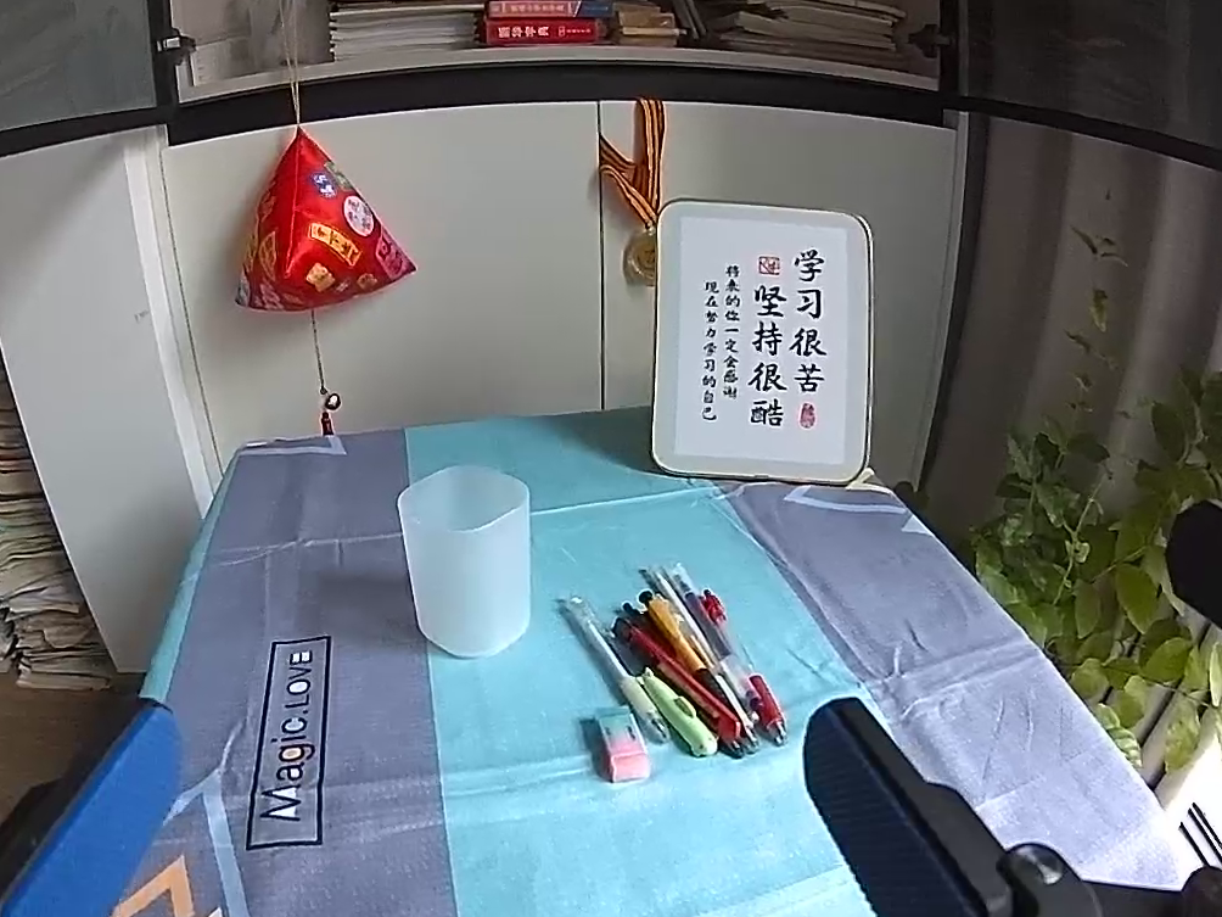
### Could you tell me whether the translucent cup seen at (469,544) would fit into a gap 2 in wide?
No.

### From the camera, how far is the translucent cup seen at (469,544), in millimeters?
408 mm, roughly.

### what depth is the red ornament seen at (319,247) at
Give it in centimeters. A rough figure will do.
It's roughly 70 cm from the lens.

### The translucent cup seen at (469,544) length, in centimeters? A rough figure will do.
Roughly 12 cm.

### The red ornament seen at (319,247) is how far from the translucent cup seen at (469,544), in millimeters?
It's about 429 mm.

